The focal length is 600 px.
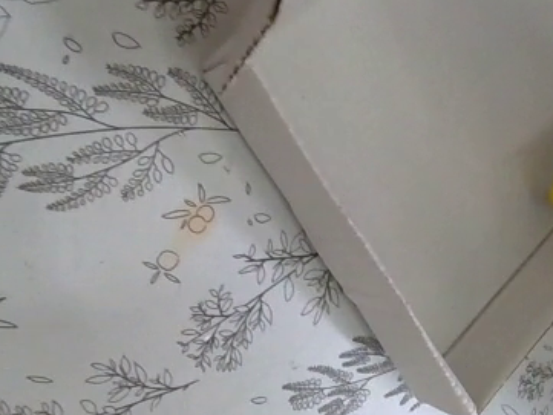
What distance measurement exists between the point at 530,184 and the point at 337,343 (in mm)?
106

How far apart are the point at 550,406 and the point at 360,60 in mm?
171

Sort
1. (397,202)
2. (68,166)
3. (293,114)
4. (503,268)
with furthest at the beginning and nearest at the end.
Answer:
(503,268) → (397,202) → (293,114) → (68,166)

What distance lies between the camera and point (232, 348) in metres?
0.17

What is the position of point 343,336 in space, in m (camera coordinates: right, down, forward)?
(0.022, 0.042, 0.193)

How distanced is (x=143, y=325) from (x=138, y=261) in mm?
18

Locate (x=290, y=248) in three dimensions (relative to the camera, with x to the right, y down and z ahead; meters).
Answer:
(0.004, 0.013, 0.182)

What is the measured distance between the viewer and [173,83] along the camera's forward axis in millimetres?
163

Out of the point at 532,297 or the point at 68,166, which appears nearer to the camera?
the point at 68,166

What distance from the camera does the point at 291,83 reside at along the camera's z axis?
0.592ft

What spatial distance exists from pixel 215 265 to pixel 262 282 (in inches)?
0.64

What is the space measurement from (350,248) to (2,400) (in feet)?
0.32

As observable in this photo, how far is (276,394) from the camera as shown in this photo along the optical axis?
18.2 centimetres

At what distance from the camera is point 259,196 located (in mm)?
177

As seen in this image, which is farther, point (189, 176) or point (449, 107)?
point (449, 107)

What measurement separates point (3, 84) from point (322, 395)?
128mm

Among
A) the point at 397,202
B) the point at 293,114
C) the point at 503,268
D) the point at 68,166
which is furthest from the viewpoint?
the point at 503,268

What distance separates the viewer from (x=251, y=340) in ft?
0.58

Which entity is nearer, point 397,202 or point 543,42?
point 397,202

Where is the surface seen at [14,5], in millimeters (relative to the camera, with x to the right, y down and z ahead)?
(-61, -47, 144)

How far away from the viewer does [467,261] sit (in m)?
0.22

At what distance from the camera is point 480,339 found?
8.31 inches

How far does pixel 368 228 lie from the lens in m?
0.20
